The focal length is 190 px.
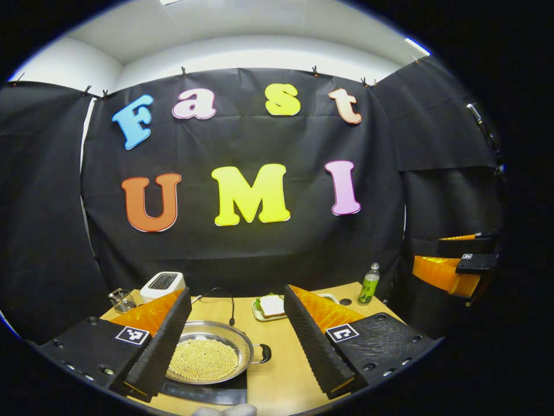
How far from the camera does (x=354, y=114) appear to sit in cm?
91.2

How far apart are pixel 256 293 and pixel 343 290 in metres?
0.429

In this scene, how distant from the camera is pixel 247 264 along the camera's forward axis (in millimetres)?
822

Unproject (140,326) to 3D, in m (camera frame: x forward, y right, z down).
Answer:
(0.060, -0.071, 0.077)

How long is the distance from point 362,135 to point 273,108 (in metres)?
0.523

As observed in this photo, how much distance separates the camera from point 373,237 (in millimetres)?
918

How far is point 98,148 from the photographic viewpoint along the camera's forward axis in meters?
0.594

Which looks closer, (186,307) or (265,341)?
(186,307)

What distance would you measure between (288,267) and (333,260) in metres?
0.244

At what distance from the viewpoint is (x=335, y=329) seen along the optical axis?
72mm

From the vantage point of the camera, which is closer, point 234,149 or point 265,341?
point 265,341

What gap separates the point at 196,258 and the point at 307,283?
0.579m

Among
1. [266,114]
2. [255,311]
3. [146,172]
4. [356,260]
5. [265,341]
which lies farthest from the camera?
[356,260]

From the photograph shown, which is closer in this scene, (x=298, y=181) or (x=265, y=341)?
(x=265, y=341)

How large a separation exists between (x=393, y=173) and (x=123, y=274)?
1659mm

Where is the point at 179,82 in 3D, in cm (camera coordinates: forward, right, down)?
(69.0, -48.6, -81.3)

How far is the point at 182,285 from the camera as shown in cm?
61.6

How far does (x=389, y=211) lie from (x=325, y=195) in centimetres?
43.5

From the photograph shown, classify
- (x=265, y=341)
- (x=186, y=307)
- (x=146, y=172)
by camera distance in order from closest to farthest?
(x=186, y=307) → (x=265, y=341) → (x=146, y=172)

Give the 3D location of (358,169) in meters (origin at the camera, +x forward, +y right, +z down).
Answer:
(0.910, 0.449, -0.230)

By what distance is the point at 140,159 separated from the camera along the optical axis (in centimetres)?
68.4

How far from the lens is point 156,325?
2.65 inches

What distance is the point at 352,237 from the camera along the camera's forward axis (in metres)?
0.910
